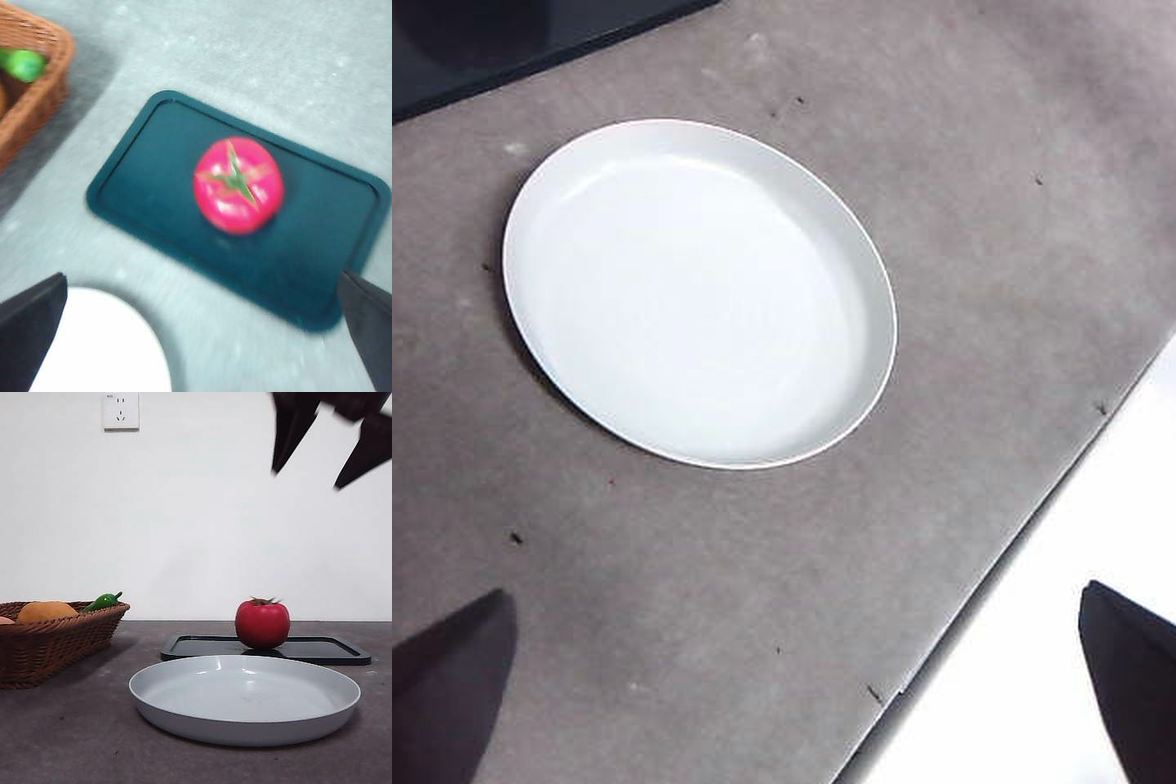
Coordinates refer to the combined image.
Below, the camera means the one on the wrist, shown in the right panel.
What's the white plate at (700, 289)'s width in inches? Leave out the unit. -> 7.3
